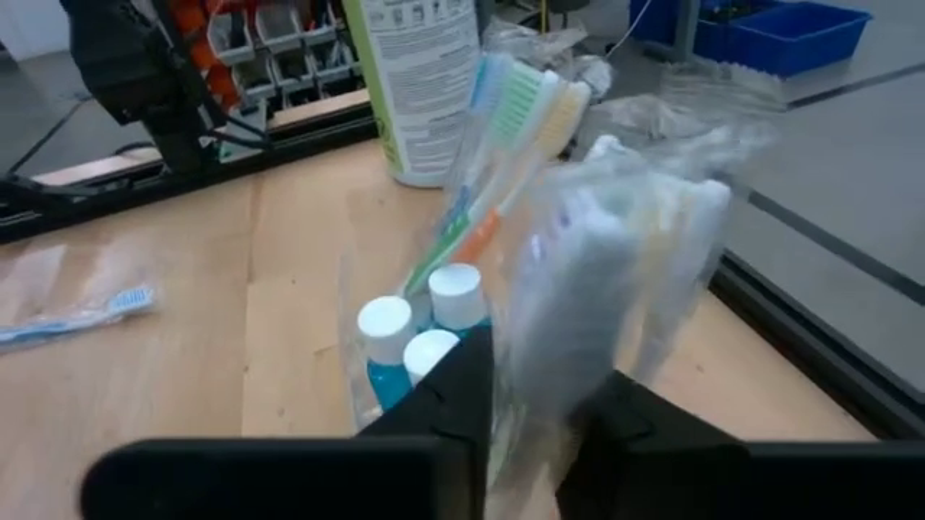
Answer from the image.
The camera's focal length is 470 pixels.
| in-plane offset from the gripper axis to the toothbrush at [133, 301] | 271mm to the left, 102mm down. |
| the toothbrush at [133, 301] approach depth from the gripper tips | 235mm. |
